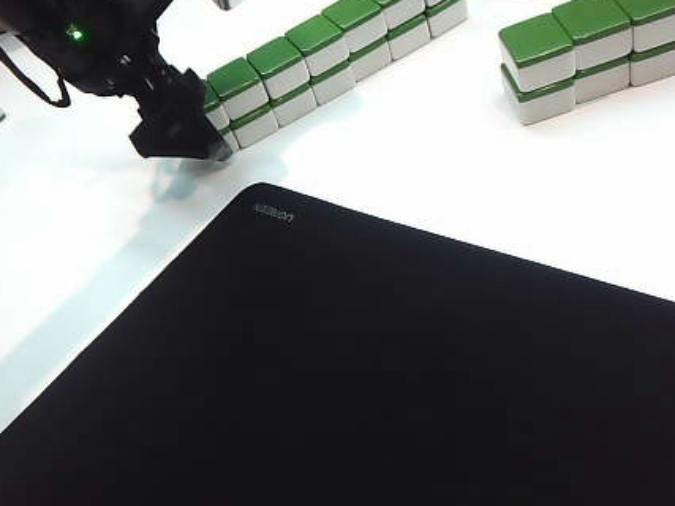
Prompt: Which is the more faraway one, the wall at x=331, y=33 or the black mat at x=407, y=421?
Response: the wall

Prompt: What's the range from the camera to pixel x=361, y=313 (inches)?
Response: around 15.1 inches

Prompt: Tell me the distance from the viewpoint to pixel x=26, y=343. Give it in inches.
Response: around 17.9 inches

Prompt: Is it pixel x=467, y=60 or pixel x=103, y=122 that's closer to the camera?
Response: pixel x=467, y=60

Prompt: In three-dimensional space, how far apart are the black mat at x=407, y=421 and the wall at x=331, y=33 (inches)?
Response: around 12.1 inches

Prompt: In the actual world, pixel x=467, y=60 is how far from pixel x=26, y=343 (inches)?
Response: around 14.2 inches

